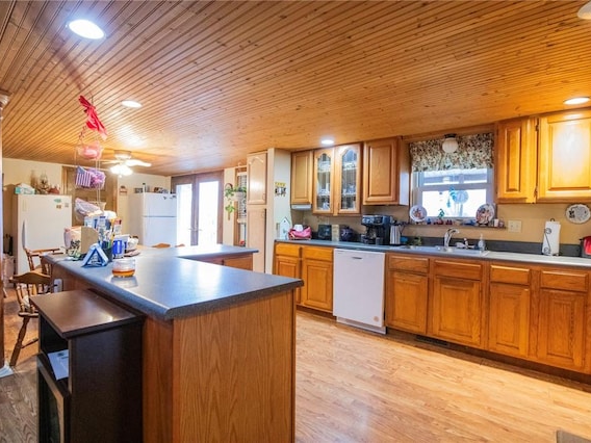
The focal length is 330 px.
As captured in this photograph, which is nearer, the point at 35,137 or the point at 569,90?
the point at 569,90

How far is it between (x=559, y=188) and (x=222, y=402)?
9.80ft

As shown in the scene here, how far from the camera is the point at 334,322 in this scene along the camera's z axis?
3.75 m

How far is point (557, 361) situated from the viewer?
2.47 metres

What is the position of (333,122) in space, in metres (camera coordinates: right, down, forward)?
(0.36, -0.93, 3.09)

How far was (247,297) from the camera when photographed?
1.26 m

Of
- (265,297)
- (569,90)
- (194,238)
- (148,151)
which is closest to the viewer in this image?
(265,297)

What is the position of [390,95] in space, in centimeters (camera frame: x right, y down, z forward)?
(69, -92, 238)

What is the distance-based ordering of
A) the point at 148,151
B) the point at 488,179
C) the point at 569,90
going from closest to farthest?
the point at 569,90, the point at 488,179, the point at 148,151

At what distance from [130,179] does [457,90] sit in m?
6.27

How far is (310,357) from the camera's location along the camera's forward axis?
9.20 ft

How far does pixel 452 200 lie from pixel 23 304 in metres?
4.10

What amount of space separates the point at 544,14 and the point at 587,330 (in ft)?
7.16

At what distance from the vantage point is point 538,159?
2761 mm

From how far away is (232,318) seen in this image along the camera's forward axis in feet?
4.05

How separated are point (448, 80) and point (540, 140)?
1.25 metres

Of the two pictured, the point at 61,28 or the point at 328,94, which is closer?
the point at 61,28

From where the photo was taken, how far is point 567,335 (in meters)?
2.43

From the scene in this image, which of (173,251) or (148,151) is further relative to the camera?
(148,151)

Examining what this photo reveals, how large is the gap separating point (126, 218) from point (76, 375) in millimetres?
6040

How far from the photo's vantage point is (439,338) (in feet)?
9.96

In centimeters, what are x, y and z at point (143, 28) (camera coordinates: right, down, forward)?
(-73, -92, 157)

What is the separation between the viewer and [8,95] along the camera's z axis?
241cm
